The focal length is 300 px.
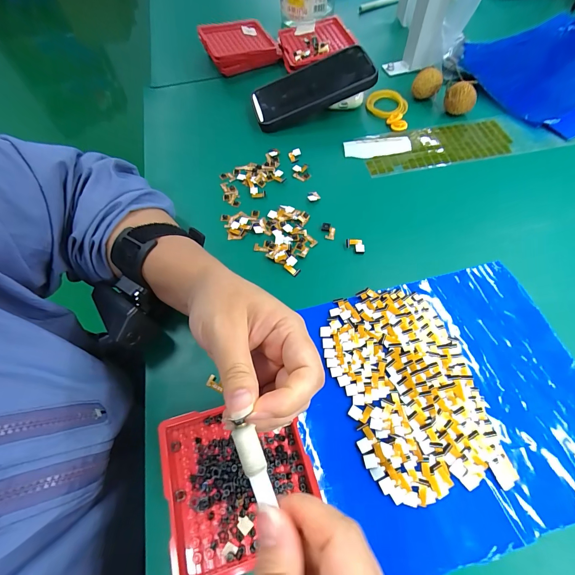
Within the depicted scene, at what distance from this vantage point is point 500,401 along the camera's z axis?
0.232 metres

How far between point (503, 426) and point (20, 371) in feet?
1.091

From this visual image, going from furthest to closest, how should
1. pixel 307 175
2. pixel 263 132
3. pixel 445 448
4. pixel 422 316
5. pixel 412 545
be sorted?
1. pixel 263 132
2. pixel 307 175
3. pixel 422 316
4. pixel 445 448
5. pixel 412 545

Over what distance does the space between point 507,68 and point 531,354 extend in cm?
45.2

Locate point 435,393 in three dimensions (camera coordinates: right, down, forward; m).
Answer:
(0.115, 0.082, 0.232)

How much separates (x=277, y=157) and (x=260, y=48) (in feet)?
0.695

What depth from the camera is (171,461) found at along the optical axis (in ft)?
0.697

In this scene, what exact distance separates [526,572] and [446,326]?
161 millimetres

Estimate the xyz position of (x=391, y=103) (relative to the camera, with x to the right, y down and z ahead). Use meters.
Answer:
(0.149, -0.261, 0.437)

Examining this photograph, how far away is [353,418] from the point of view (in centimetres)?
22.7

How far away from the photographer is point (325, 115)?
408 millimetres

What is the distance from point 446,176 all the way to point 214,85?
36.2 cm

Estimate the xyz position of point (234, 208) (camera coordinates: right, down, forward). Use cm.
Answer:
(-5.8, -8.7, 33.6)

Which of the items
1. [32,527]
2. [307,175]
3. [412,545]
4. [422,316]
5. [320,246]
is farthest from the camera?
[307,175]

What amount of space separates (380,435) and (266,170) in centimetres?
29.9

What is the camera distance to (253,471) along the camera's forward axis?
0.132 metres

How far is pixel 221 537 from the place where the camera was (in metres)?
0.191

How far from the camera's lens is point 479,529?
191 mm

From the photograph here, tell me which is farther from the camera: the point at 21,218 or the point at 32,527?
the point at 21,218

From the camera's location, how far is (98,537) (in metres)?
0.199

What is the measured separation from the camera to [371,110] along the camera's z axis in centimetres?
42.4

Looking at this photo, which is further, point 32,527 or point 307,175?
point 307,175
